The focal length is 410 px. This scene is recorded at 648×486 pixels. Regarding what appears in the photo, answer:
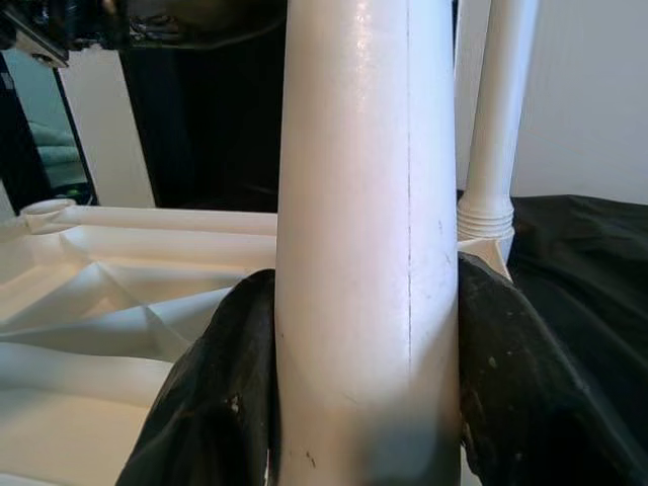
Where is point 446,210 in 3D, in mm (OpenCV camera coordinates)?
(22, -5, 74)

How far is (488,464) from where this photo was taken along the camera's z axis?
62 millimetres

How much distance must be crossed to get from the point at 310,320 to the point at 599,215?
1.899 ft

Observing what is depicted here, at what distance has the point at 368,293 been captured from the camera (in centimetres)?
6.7

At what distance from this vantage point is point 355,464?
64mm

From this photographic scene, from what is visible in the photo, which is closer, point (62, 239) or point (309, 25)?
point (309, 25)

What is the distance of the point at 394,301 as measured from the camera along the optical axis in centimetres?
6.7

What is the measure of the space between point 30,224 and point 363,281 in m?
0.49

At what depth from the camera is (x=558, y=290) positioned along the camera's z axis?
1.291 ft

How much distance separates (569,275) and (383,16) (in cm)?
42.4

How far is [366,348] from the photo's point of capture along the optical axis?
0.216ft

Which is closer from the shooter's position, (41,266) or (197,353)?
(197,353)

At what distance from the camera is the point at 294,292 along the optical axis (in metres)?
0.07

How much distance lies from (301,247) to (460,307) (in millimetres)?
31

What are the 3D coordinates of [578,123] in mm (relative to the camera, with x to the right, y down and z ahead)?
(323, -146, 516)

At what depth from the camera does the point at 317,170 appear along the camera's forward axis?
0.07 metres

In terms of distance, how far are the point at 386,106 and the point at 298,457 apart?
62 mm

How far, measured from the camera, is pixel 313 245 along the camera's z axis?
71 millimetres

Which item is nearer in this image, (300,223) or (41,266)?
(300,223)

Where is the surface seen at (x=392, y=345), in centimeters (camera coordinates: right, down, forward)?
(1.1, 1.7, 6.6)

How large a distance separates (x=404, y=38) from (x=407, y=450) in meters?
0.07
